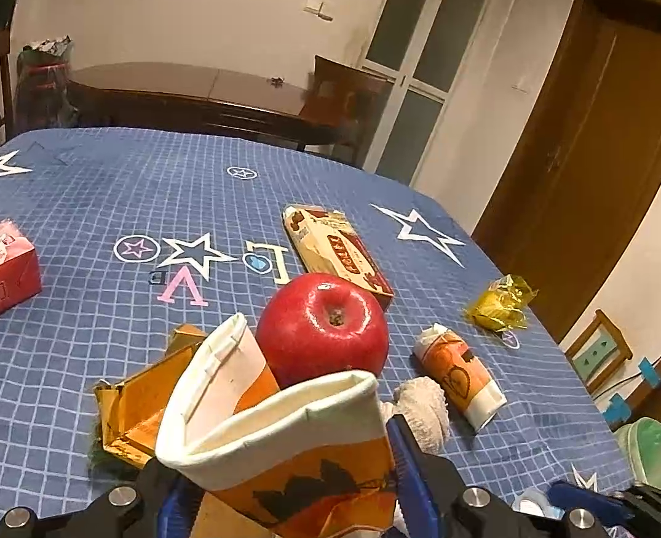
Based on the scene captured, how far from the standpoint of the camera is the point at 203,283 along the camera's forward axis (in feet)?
0.944

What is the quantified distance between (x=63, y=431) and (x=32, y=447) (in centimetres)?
2.1

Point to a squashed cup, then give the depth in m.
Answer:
(283,449), 0.072 m

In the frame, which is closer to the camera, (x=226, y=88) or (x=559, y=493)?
(x=559, y=493)

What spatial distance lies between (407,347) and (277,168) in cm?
36.4

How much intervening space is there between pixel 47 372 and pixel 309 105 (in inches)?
53.14

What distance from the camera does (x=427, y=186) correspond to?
260.6cm

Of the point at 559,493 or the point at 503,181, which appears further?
the point at 503,181

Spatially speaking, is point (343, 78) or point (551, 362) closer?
point (551, 362)

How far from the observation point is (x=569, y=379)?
1.223 ft

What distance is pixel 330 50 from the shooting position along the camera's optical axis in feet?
6.407

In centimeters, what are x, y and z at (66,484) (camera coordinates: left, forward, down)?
(12.7, 12.6, 10.0)

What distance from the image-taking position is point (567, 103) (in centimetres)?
172.6

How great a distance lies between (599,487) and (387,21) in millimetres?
2422

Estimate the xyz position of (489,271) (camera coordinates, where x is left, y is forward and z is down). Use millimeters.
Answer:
(-239, 536, -3)

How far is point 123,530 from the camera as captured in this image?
55 millimetres

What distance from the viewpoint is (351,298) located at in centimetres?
22.2

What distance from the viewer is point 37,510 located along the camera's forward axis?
108 mm
